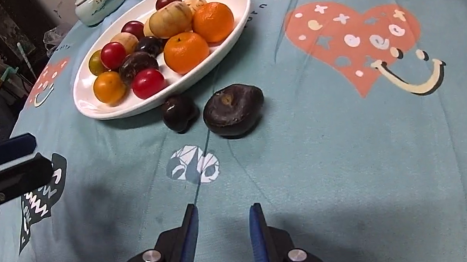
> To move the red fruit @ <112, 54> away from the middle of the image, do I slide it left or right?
Left.
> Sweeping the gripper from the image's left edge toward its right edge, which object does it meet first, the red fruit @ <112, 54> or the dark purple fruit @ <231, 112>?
The red fruit.
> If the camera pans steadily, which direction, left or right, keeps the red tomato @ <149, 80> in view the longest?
Left.
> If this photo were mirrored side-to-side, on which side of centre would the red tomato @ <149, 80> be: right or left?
Right.
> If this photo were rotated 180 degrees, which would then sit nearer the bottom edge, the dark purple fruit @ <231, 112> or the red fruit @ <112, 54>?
The red fruit.
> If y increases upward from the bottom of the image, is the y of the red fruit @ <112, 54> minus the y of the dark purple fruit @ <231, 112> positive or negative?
Positive.
